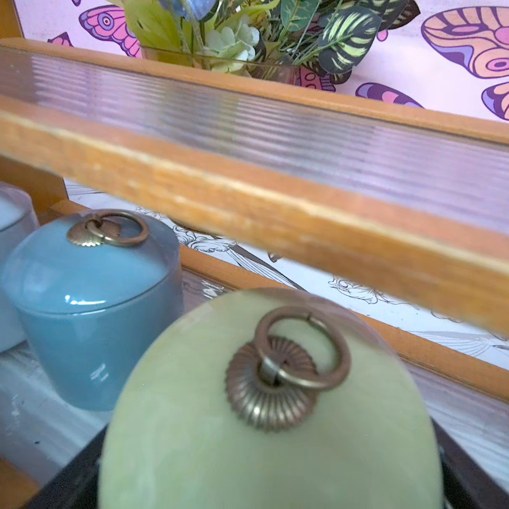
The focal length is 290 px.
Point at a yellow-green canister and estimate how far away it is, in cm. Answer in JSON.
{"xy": [267, 440], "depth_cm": 6.0}
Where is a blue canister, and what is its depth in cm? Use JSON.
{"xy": [94, 300], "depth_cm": 12.0}
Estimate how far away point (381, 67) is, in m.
0.401
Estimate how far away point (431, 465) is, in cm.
6.5
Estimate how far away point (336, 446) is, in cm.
6.1
